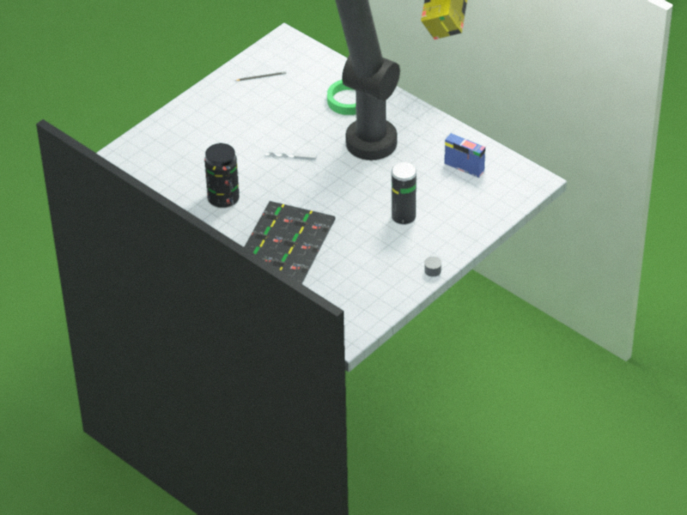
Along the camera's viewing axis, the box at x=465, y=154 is 4.5 m out.
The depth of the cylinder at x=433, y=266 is 4.3 m.
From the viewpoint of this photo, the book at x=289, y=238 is 4.4 m away.
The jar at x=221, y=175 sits 4.4 m from the camera.
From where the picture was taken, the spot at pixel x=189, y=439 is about 4.8 m away.
